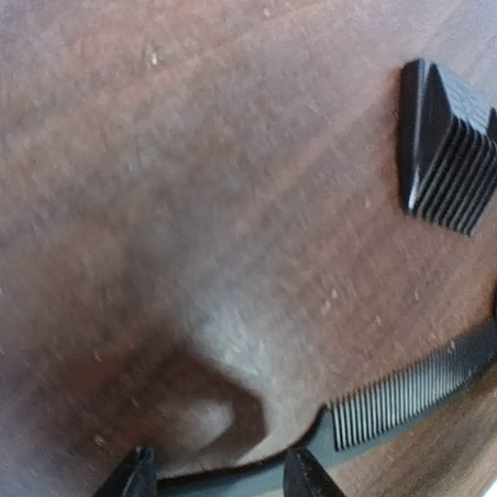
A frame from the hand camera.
- Would a small rightward shift of the gripper, as seen by the wrist camera, take it toward or away from the black comb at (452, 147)?
- toward
- In the camera image, if the gripper moves a little to the left, is it moving away from or toward the black comb?
- away from
